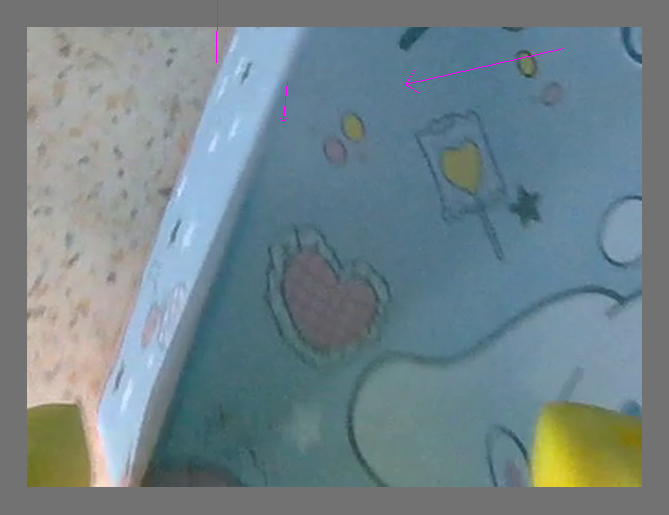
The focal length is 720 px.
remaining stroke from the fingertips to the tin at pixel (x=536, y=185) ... 3 cm
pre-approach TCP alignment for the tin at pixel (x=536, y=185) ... right 3 cm, up 2 cm
